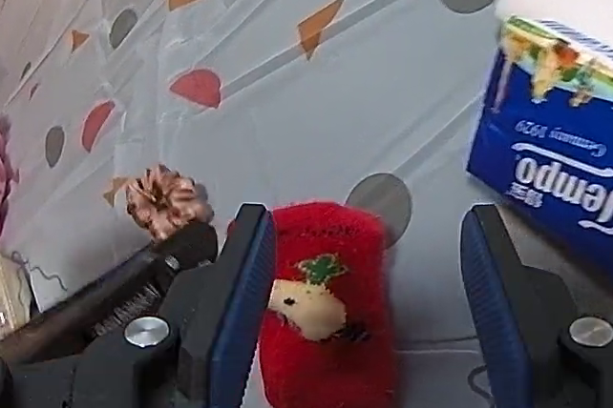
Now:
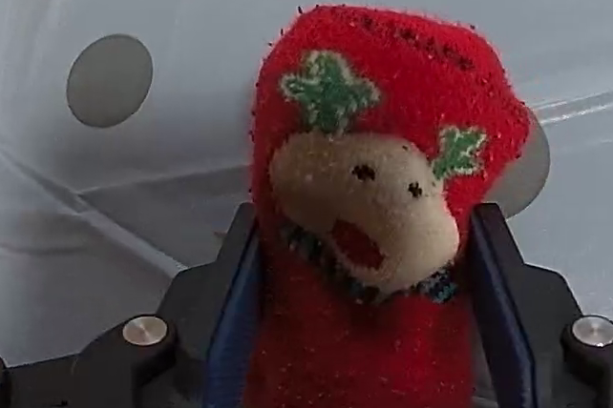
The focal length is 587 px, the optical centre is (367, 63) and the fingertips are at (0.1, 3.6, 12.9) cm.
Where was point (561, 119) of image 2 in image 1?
[411, 169]
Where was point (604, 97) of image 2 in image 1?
[432, 142]
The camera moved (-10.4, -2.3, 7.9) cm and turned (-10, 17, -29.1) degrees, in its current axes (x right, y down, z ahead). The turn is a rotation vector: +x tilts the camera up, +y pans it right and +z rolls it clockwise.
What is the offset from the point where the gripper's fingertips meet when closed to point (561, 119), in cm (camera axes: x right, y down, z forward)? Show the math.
In image 1: (411, 169)
Lens distortion: small
Without the rotation = (411, 169) rotated by (10, -17, 29.1) degrees = (210, 35)
Shift in x = 210 - 561 = -351 px
Pixels from centre = 210 - 367 = -157 px
Depth = (focal length * move right - pixels from centre * move ahead) / shift = (587 * (-10.4) - (-157) * 7.9) / (-351) = (-6104.8 - (-1240.3)) / (-351) = -4864.5 / (-351) = 13.9 cm
Right of the camera ~ 4.8 cm
Down from the camera ~ 1.4 cm
From the fingertips = (right, down, depth) - fingertips = (4.8, 1.4, 13.9) - (0.1, 3.6, 12.9) = (4.7, -2.2, 1.0) cm
Between the fingers? no
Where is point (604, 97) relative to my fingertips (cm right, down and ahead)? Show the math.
In image 1: (432, 142)
Lens distortion: large, but it has little effect on this depth
Without the rotation = (432, 142) rotated by (10, -17, 29.1) degrees = (242, 21)
Shift in x = 242 - 604 = -362 px
Pixels from centre = 242 - 367 = -125 px
Depth = (focal length * move right - pixels from centre * move ahead) / shift = (587 * (-10.4) - (-125) * 7.9) / (-362) = (-6104.8 - (-987.5)) / (-362) = -5117.3 / (-362) = 14.1 cm
Right of the camera ~ 6.1 cm
Down from the camera ~ 0.9 cm
From the fingertips = (right, down, depth) - fingertips = (6.1, 0.9, 14.1) - (0.1, 3.6, 12.9) = (6.0, -2.7, 1.2) cm
Between the fingers? no
